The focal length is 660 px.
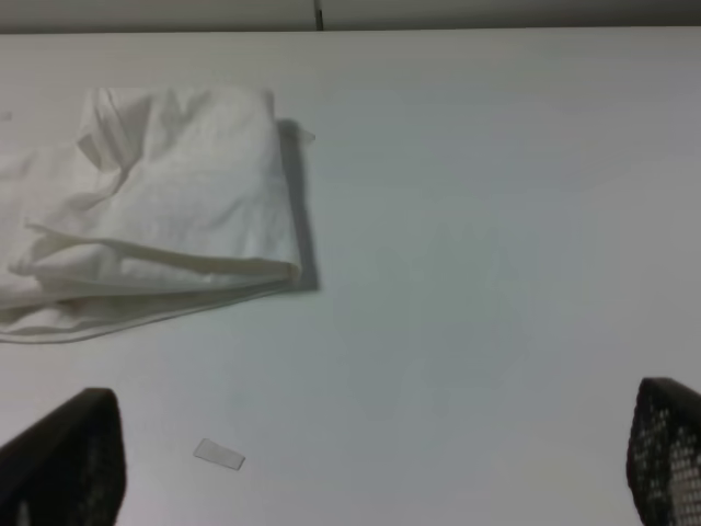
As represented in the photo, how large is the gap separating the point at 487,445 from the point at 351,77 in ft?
1.212

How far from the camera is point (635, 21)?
25.29 inches

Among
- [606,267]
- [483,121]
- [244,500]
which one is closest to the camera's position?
[244,500]

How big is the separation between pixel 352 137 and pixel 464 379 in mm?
243

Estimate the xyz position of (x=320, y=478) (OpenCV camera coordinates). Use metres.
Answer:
(-0.015, 0.113, 0.357)

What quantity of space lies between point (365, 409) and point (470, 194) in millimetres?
194

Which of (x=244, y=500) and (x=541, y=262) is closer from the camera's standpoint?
(x=244, y=500)

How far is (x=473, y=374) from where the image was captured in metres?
0.393

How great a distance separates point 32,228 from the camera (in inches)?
18.20

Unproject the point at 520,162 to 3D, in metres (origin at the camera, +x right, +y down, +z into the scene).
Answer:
(0.133, -0.081, 0.512)

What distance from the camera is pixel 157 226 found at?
446 mm

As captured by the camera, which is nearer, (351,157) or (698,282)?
(698,282)

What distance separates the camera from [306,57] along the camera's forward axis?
24.75 inches

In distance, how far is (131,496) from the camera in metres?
0.356

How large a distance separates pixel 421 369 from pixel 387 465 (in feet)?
0.209

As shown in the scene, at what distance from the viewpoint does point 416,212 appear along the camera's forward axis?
48.6 centimetres

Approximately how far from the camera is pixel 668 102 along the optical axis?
54.6 cm
